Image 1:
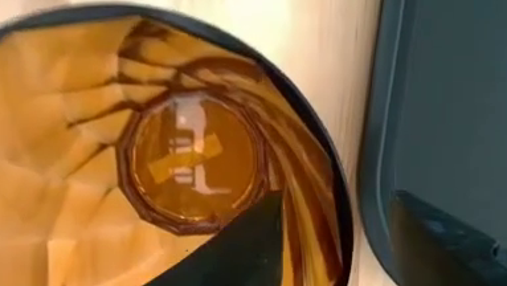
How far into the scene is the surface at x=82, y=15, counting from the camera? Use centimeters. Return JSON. {"answer_cm": 18.3}
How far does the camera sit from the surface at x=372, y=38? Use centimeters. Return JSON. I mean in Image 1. {"answer_cm": 19.6}
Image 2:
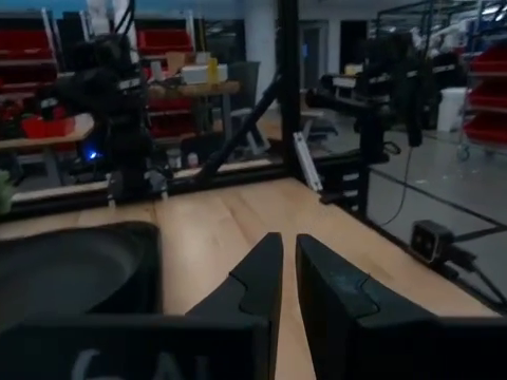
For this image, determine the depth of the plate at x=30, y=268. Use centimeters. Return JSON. {"answer_cm": 49.6}
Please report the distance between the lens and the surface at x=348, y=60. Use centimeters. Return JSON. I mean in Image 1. {"answer_cm": 19.8}
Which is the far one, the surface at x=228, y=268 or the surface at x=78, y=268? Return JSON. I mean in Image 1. {"answer": "surface at x=78, y=268"}
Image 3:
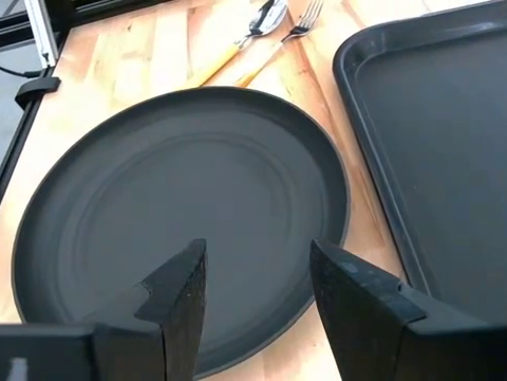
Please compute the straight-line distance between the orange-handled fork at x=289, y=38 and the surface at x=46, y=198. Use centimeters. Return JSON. {"answer_cm": 31.8}
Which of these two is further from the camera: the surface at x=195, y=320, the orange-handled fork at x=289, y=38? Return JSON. {"answer": "orange-handled fork at x=289, y=38"}
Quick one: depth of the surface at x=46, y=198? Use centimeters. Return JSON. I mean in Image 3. {"answer_cm": 27.8}
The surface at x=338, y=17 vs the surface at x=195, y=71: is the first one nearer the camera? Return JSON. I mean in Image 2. {"answer": false}
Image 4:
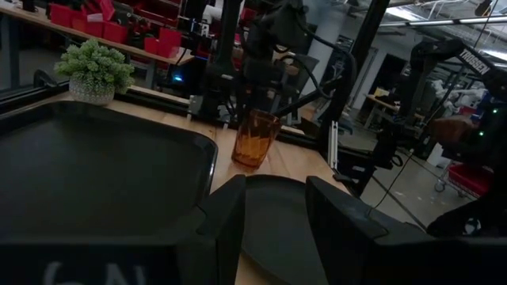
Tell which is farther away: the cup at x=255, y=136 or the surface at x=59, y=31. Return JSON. {"answer": "surface at x=59, y=31"}
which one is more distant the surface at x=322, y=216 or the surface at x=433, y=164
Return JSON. {"answer": "surface at x=433, y=164"}
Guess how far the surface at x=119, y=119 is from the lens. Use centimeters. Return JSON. {"answer_cm": 56.5}
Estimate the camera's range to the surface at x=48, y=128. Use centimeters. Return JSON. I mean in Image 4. {"answer_cm": 46.0}
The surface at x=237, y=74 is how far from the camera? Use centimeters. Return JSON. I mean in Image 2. {"answer_cm": 276.6}
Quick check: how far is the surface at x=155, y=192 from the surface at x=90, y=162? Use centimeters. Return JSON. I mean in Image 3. {"answer_cm": 7.1}
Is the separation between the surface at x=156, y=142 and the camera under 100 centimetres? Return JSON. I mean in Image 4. {"answer": true}
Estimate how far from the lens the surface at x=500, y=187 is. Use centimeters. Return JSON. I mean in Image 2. {"answer_cm": 305.0}
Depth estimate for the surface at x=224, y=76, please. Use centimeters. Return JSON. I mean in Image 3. {"answer_cm": 39.1}
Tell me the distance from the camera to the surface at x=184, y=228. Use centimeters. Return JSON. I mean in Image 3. {"answer_cm": 26.8}
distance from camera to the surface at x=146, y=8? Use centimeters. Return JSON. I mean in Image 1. {"answer_cm": 18.9}
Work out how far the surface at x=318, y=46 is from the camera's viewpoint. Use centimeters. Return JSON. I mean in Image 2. {"answer_cm": 501.6}
